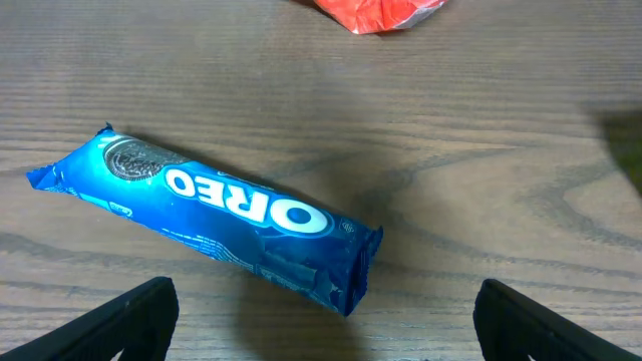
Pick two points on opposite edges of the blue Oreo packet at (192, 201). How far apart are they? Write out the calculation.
Physical size ≈ 17.0 cm
Endpoints: (72, 152), (367, 274)
Size in pixels = √((367 − 72)² + (274 − 152)²) = 319 px
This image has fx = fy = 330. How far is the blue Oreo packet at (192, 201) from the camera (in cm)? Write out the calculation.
Distance from the camera = focal length × physical size ÷ size in pixels = 330 × 17.0 ÷ 319 = 17.6 cm
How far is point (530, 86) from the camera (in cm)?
23.1
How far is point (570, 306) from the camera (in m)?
0.182
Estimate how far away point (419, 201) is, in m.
0.204
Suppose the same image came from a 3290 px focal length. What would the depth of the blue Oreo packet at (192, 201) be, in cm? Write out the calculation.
Distance from the camera = focal length × physical size ÷ size in pixels = 3290 × 17.0 ÷ 319 = 175.3 cm
